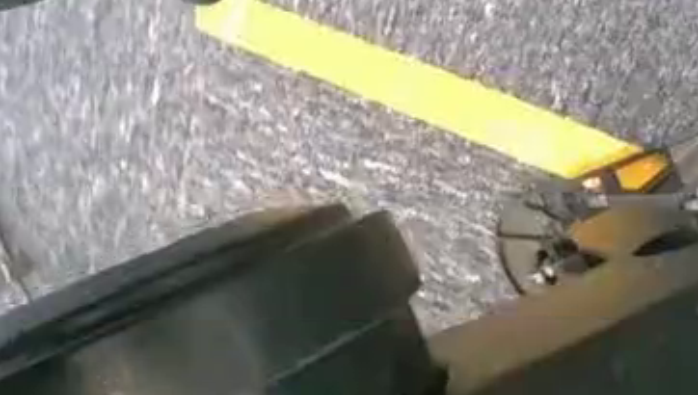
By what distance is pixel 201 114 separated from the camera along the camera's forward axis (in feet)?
2.180

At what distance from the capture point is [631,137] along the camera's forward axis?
0.516 metres

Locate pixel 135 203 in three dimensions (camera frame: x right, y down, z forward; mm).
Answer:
(-182, 4, 715)

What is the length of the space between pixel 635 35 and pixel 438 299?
228mm

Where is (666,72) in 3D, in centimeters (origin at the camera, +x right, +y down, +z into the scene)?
(19.3, -7.7, 49.8)

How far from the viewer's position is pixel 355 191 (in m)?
0.614

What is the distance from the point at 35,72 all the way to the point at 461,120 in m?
0.402

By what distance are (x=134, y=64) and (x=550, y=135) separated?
350 mm

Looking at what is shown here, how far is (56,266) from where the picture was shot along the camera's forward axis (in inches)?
30.56

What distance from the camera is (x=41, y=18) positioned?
2.394 feet

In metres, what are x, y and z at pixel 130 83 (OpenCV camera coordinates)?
(-0.183, -0.096, 0.693)

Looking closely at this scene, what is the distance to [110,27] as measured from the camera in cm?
69.2

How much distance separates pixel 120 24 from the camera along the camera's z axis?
68.5 centimetres

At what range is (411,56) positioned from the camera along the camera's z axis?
578mm

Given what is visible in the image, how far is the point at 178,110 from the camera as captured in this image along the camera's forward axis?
67.5cm
